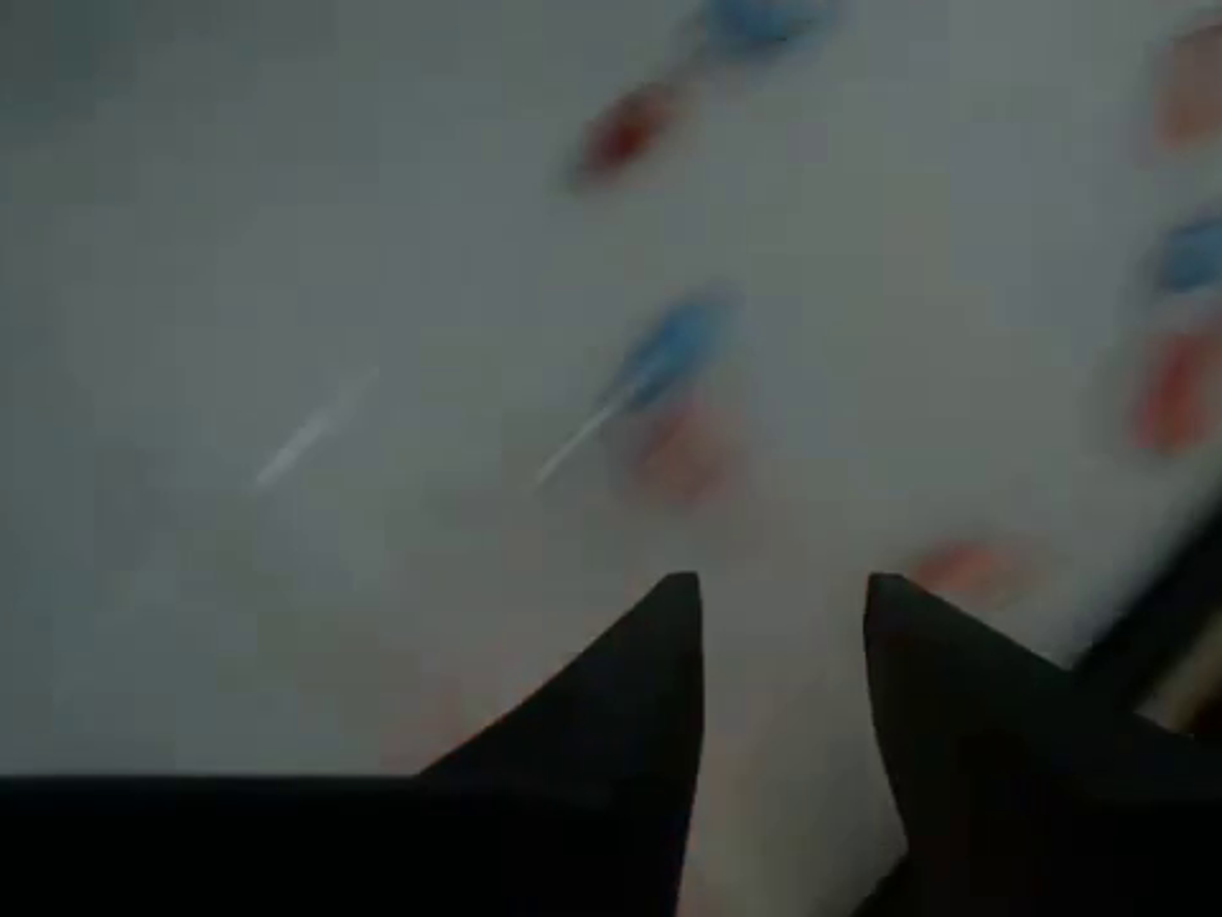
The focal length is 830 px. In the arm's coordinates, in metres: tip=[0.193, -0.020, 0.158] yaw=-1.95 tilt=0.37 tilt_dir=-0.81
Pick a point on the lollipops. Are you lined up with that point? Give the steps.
Lollipops: pixel (653, 370)
Spot straight below the gripper: (661, 509)
Gap right in the image ~ -0.004 m
Gap up in the image ~ 0.045 m
Image right, in the arm's axes = (cos(yaw), sin(yaw)) = (cos(-1.95), sin(-1.95)) = (-0.370, -0.929)
Image up, in the arm's axes = (-sin(yaw), cos(yaw)) = (0.929, -0.370)
Move = gap right * image right + gap up * image up = -0.004 * (-0.370, -0.929) + 0.045 * (0.929, -0.370) = (0.043, -0.013) m
Goal = tip + move = (0.193, -0.020) + (0.043, -0.013) = (0.236, -0.033) m
Distance to move = sqrt(0.043**2 + (-0.013)**2) = 0.045 m
Lined up (within 0.02 m)? 0.045 >= 0.02, so no
